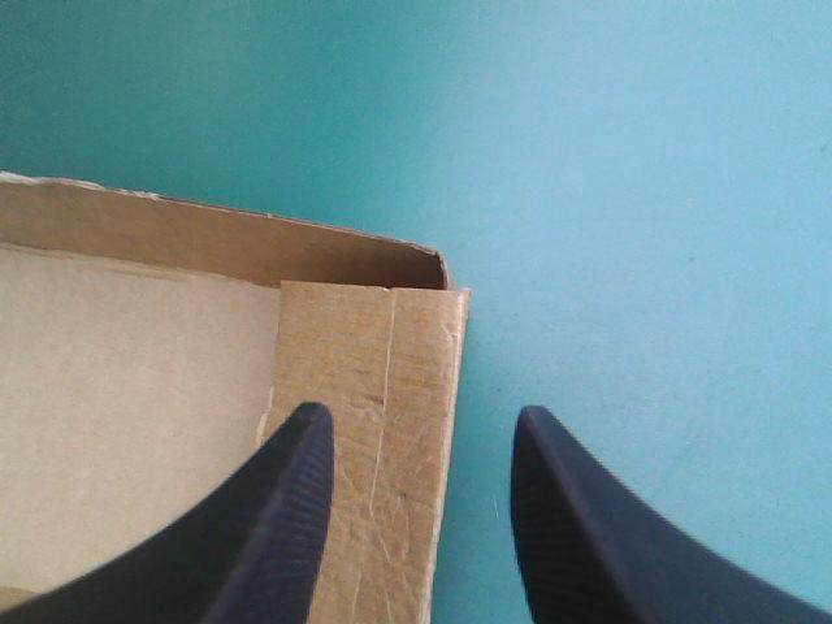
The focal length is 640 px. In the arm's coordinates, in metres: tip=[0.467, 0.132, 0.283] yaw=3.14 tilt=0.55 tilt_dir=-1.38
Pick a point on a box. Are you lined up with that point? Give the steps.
Box: at (169, 325)
Spot straight below the gripper: (460, 419)
Error right in the image: about -0.155 m
Error up in the image: about 0.046 m
Image right, in the arm's axes = (cos(yaw), sin(yaw)) = (cos(3.14), sin(3.14)) = (-1.000, 0.002)
Image up, in the arm's axes = (-sin(yaw), cos(yaw)) = (-0.002, -1.000)
Move = error right * image right + error up * image up = -0.155 * (-1.000, 0.002) + 0.046 * (-0.002, -1.000) = (0.155, -0.046) m
Goal = tip + move = (0.467, 0.132) + (0.155, -0.046) = (0.622, 0.086) m
Distance to move = sqrt(0.155^2 + (-0.046)^2) = 0.162 m
Lined up (within 0.02 m)? 0.162 >= 0.02, so no
